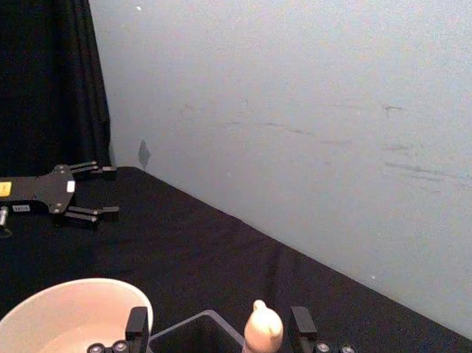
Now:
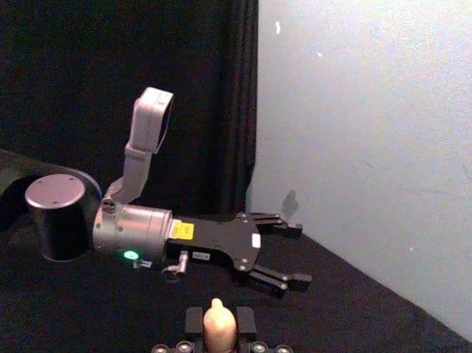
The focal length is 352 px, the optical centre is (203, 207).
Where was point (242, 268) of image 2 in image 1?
[56, 210]
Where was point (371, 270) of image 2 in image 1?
[207, 198]
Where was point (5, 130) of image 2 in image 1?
out of view
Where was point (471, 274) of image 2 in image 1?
[263, 184]
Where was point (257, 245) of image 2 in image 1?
[71, 190]
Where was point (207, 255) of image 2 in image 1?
[27, 206]
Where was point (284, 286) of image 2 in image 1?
[94, 219]
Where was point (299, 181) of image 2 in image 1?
[146, 131]
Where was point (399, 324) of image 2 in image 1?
[219, 234]
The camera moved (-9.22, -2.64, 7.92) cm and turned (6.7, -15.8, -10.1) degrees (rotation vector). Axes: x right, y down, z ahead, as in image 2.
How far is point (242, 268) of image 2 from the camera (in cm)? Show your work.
In image 1: (56, 210)
Lens distortion: small
Corrected for the turn = (56, 210) rotated by (-6.7, 15.8, 10.1) degrees = (158, 234)
Parallax in x = 158 - 242 = -84 px
Pixels from centre = 158 - 203 = -45 px
Depth = (focal length * move right - pixels from centre * move ahead) / parallax = (352 * (-9.22) - (-45) * 7.92) / (-84) = (-3245.44 - (-356.4)) / (-84) = -2889.04 / (-84) = 34.4 cm
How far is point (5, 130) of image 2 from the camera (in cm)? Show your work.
In image 1: out of view, so can't triangulate
Depth ≈ 84.6 cm
